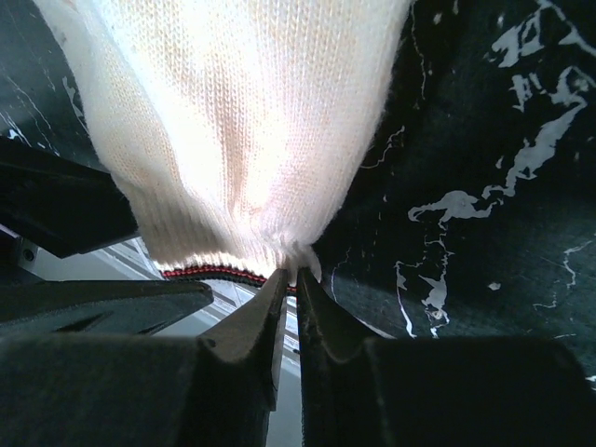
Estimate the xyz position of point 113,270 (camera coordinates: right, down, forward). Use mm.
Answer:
(-168, 39, 328)

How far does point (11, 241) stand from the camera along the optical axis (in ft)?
0.546

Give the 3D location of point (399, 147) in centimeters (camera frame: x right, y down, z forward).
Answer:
(2.7, -2.1, 9.6)

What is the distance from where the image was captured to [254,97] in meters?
0.096

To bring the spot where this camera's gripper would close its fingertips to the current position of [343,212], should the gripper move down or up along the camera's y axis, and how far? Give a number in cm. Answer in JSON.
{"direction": "up", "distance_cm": 2.5}

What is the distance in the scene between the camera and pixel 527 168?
0.267 feet

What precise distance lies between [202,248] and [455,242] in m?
0.096

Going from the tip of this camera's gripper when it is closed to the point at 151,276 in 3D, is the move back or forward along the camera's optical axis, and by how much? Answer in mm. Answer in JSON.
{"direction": "forward", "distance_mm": 141}

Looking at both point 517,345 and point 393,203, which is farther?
point 393,203

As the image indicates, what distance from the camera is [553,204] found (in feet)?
0.273

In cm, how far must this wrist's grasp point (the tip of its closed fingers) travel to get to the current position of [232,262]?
2.5

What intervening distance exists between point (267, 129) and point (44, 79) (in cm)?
14.7

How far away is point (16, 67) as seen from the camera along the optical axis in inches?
7.30

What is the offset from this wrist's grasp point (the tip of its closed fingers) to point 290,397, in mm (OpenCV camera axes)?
(-4, 111, 130)

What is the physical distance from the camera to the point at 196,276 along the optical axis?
0.159 meters

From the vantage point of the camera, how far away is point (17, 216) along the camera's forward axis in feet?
0.484

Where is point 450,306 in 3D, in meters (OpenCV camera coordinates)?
(0.052, 0.027, 0.124)

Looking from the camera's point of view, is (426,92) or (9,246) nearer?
(426,92)

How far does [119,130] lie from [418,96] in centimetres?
9.7

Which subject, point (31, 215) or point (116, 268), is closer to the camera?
point (31, 215)

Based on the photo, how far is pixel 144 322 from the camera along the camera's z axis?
5.44 inches

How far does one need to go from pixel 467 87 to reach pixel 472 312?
0.076 meters

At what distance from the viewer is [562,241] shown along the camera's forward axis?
0.088m

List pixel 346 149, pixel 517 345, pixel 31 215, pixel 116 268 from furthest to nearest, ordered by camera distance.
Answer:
pixel 116 268, pixel 31 215, pixel 346 149, pixel 517 345

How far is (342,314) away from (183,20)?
0.268ft

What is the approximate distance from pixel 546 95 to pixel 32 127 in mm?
269

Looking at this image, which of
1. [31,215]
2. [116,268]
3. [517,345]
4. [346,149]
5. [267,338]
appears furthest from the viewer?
[116,268]
